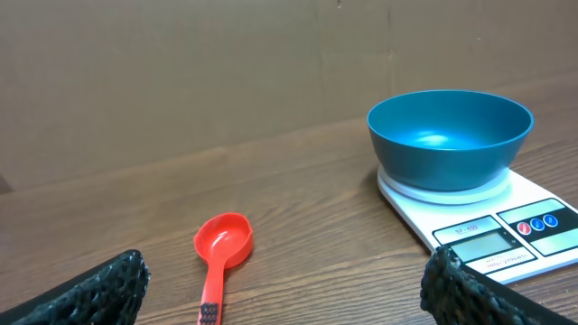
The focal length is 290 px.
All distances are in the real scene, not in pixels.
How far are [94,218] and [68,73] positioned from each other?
0.873 ft

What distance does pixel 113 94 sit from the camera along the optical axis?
0.538 metres

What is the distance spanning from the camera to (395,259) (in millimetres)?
294

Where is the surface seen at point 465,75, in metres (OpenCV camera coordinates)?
(0.385, -0.193, 0.638)

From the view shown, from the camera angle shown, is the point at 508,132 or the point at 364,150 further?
the point at 364,150

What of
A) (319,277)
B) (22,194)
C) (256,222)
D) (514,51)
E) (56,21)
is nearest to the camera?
(319,277)

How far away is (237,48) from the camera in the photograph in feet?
1.767

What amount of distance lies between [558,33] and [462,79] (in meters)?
0.222

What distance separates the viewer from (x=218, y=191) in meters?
0.454

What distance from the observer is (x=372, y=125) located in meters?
0.363

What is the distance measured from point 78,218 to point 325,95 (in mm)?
488

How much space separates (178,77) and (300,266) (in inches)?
16.54

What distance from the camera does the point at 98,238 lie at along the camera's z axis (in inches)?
15.75

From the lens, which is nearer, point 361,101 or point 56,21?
point 56,21

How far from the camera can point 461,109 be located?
386mm

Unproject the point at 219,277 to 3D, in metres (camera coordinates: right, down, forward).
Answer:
(-0.069, 0.112, 0.287)

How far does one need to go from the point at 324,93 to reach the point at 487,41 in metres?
0.362

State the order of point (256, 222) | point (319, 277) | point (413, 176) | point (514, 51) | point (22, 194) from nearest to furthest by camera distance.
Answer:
point (319, 277), point (413, 176), point (256, 222), point (22, 194), point (514, 51)

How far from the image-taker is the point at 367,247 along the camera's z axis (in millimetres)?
313

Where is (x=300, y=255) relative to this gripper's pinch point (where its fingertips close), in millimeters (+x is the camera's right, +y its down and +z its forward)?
(12, 67, 223)

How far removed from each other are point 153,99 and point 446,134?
1.655 ft

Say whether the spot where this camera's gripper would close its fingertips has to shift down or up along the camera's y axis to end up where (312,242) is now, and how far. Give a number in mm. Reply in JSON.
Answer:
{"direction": "down", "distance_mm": 56}

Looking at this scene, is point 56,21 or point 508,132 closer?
point 508,132

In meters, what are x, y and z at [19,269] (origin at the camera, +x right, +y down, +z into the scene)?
(-0.345, 0.136, 0.371)

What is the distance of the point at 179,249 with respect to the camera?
35.7cm

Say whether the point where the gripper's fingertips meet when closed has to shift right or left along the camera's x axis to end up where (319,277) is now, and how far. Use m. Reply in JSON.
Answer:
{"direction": "right", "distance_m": 0.030}

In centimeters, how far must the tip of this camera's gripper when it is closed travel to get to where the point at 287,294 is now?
20.5
